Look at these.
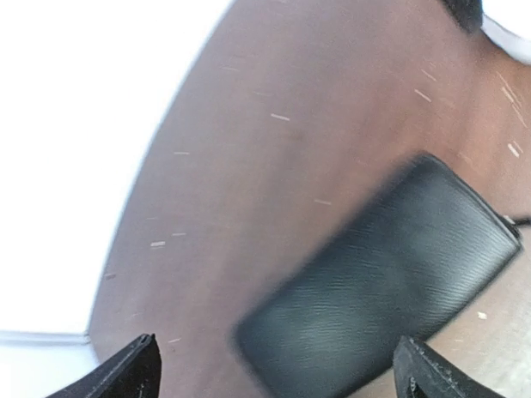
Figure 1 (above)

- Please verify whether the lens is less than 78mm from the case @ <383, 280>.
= Nope
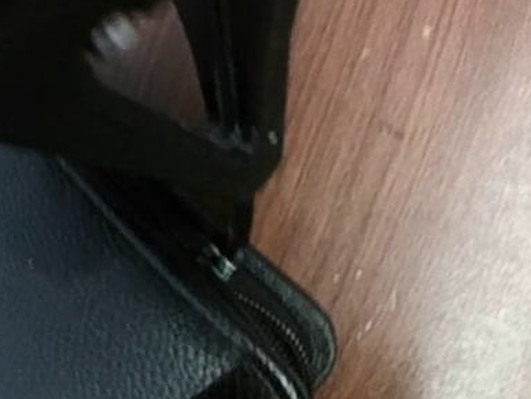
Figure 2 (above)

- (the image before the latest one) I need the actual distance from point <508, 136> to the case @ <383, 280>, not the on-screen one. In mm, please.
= 150
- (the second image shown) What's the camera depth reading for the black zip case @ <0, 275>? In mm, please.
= 115
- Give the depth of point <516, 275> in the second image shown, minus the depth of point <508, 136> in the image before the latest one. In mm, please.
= -50
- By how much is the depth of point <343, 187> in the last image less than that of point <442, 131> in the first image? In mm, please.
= 75
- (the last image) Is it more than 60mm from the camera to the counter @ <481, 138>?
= Yep
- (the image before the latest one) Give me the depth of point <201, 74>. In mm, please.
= 458
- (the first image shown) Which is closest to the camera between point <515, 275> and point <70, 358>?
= point <515, 275>
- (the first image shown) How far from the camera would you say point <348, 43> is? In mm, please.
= 279
